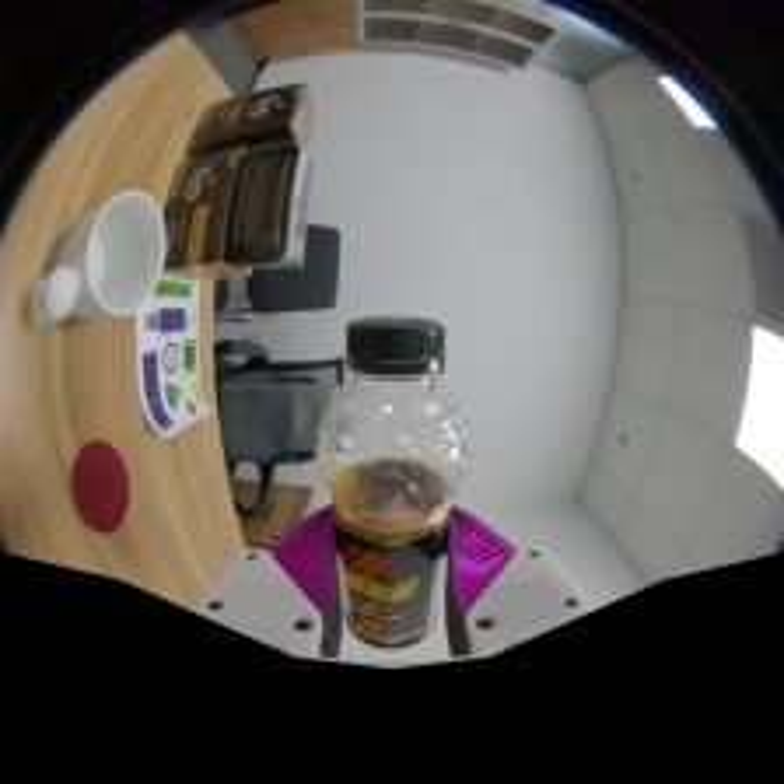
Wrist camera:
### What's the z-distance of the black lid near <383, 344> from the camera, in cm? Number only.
9.4

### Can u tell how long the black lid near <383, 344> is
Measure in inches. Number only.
1.2

